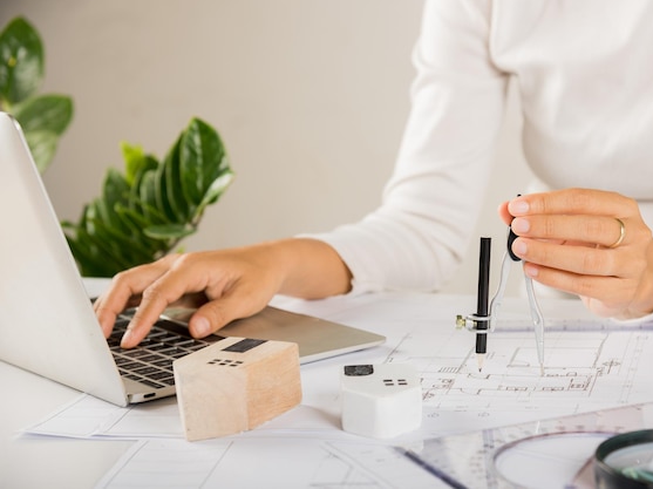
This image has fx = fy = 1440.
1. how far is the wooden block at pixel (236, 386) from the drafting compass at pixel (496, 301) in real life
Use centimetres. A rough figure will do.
About 21 cm apart.
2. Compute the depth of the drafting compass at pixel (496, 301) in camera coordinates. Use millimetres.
It's roughly 1080 mm from the lens.
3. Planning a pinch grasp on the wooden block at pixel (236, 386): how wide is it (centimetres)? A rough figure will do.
Something like 6 cm.
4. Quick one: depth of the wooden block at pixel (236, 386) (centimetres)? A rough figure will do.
That's 99 cm.
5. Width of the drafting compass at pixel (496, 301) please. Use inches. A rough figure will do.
Probably around 2 in.
